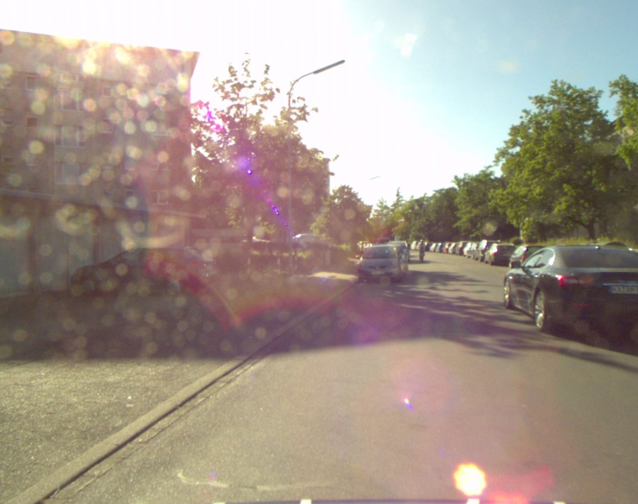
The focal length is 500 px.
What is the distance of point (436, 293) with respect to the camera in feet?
52.0

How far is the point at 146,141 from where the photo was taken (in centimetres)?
3748

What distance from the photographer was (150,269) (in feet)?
44.5

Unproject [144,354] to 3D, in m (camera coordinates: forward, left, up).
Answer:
(7.32, 2.62, -1.54)

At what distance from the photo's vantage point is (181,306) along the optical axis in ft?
40.2

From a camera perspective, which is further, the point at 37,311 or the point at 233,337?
the point at 37,311

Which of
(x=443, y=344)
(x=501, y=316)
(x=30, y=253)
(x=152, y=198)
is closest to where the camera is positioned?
(x=443, y=344)

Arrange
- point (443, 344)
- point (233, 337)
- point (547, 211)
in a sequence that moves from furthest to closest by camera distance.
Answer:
point (547, 211)
point (233, 337)
point (443, 344)

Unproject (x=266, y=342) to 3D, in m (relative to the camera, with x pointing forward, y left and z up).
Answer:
(8.44, 0.92, -1.56)

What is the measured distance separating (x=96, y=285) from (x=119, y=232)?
422 centimetres

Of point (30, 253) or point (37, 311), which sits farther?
point (30, 253)

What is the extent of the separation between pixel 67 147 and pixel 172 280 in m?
27.8

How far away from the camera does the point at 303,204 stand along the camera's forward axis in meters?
36.5

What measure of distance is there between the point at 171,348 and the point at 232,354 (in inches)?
39.9

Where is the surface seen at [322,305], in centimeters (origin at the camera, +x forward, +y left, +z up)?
(1323, -5, -144)

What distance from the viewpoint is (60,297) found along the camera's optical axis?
1403 centimetres

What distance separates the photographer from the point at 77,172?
3586cm

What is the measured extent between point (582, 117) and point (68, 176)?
4399 centimetres

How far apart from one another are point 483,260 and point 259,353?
3262 centimetres

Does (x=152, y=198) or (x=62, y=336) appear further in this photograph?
(x=152, y=198)

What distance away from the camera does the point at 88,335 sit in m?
8.55

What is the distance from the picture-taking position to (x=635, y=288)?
617 centimetres

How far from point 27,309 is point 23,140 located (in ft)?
92.6
